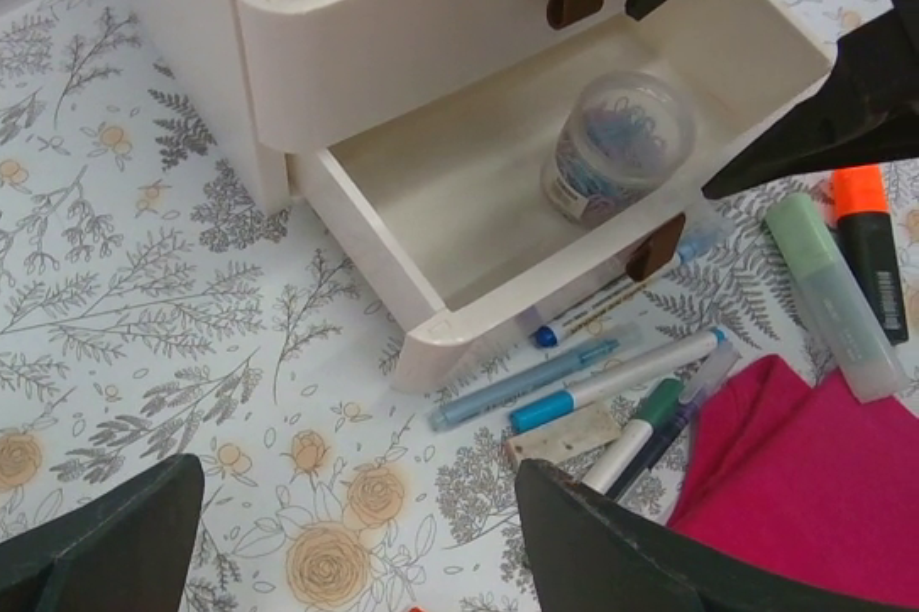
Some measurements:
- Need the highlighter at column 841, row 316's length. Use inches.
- ~4.6in
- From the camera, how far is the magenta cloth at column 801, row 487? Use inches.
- ~12.5in
